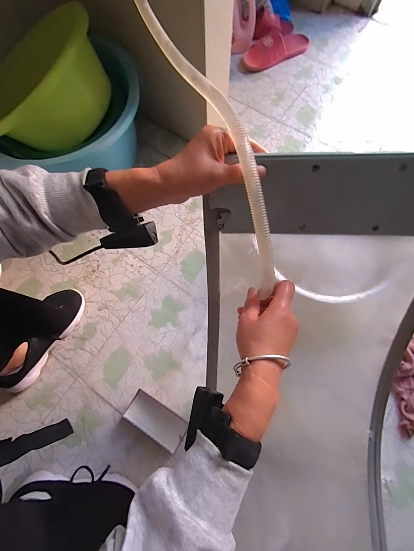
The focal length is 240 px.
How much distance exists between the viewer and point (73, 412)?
0.533m

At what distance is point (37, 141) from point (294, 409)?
79.9 centimetres

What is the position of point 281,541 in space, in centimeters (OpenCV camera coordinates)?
(14.2, 51.2, 46.6)

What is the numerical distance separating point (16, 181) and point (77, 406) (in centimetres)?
49.1

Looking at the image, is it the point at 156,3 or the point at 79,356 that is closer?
the point at 156,3

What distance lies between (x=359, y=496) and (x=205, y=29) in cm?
93.1

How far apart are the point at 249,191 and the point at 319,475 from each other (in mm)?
573

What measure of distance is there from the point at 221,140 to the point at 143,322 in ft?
1.463

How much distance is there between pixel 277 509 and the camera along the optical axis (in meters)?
0.486

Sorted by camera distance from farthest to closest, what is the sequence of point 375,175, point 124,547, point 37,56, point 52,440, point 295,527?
1. point 37,56
2. point 295,527
3. point 52,440
4. point 375,175
5. point 124,547

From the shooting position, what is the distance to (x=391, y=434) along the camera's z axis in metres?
0.507

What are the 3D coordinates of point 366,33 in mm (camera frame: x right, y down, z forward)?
(548, -833, 836)

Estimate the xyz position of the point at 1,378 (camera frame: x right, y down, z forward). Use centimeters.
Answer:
(-40.3, 20.3, 47.7)

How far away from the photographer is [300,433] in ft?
1.675

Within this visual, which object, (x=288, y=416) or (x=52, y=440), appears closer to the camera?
(x=52, y=440)

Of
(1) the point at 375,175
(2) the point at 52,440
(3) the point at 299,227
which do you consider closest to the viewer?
(1) the point at 375,175

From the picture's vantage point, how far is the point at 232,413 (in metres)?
0.243

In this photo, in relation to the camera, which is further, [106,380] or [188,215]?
[188,215]

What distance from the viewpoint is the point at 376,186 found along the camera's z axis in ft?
0.924

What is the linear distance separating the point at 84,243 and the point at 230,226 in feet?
1.534

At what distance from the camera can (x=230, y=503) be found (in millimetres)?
215

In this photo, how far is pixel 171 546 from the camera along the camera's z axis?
0.188 meters

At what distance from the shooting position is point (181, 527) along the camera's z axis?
191mm
